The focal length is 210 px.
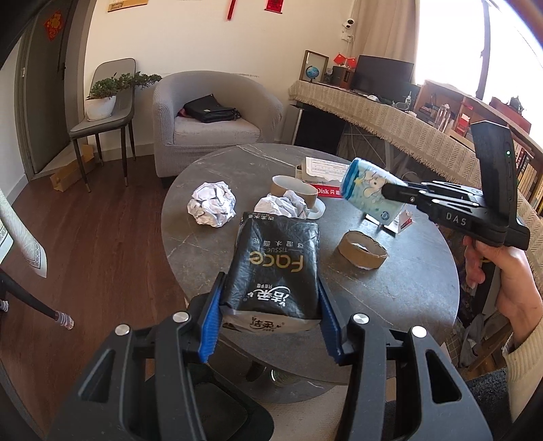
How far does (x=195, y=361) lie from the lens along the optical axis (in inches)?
2.40

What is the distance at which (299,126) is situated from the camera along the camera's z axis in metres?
1.493

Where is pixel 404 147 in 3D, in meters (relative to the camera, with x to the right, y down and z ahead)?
(0.638, -0.369, 0.789)

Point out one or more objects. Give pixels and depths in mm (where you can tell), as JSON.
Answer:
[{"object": "black tissue pack", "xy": [275, 264], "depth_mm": 110}, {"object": "cardboard tape ring", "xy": [362, 249]}, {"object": "round grey table", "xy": [400, 292], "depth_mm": 194}, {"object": "dark bin", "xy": [217, 410]}, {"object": "cloth-covered desk", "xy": [390, 119], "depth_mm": 820}]

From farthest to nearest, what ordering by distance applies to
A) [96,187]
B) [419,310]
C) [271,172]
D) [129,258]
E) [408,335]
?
[96,187]
[129,258]
[271,172]
[419,310]
[408,335]

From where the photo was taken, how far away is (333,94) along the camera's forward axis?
113.5 cm

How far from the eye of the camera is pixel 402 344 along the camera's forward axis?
2.40 inches

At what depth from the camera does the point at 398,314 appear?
171 millimetres

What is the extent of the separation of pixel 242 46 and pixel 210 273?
1.683 metres

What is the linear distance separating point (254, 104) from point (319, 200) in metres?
1.079

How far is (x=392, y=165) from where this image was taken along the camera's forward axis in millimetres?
1124

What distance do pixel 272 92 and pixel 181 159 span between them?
3.383 feet

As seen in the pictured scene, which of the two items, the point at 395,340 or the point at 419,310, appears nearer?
the point at 395,340

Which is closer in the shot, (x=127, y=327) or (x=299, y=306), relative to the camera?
(x=127, y=327)

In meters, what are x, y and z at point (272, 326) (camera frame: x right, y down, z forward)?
(0.002, 0.050, 0.094)

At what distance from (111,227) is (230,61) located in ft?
4.524

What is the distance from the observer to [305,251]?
0.116m

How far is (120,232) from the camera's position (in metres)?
0.805
